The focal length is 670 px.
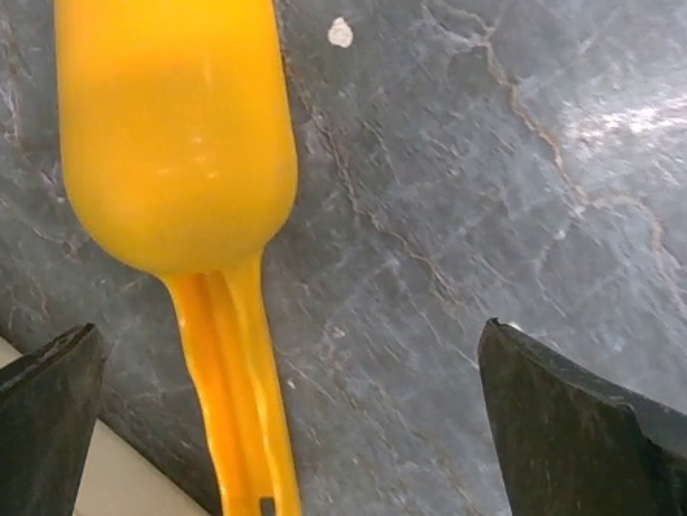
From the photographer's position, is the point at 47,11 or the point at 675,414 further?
the point at 47,11

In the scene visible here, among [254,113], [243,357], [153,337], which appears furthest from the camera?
[153,337]

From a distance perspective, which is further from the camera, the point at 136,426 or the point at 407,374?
the point at 136,426

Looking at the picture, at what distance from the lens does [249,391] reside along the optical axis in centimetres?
20.1

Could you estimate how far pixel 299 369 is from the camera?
0.219 metres

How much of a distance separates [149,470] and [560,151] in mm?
171

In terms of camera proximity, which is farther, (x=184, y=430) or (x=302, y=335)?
(x=184, y=430)

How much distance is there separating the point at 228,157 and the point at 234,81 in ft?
0.058

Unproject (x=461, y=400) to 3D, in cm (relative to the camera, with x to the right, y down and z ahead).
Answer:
(3.7, 4.5, 21.6)

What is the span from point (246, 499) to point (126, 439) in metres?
0.055

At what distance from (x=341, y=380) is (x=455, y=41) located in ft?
0.362

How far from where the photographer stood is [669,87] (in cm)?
16.8

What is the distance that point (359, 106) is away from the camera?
179 mm

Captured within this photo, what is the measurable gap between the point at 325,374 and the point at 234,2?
118mm

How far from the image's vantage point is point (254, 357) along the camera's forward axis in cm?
19.6

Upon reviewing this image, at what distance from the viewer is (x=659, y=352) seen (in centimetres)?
19.9

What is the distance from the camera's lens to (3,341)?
223mm

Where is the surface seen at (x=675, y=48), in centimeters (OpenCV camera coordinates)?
(7.9, -5.0, 16.4)

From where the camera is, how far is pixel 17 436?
0.099m

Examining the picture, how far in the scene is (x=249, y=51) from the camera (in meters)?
0.159

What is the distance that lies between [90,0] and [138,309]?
10.2cm

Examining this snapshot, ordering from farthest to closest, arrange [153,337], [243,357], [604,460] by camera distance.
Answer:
[153,337] → [243,357] → [604,460]

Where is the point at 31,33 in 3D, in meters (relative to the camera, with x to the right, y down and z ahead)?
(-0.088, -0.063, 0.182)
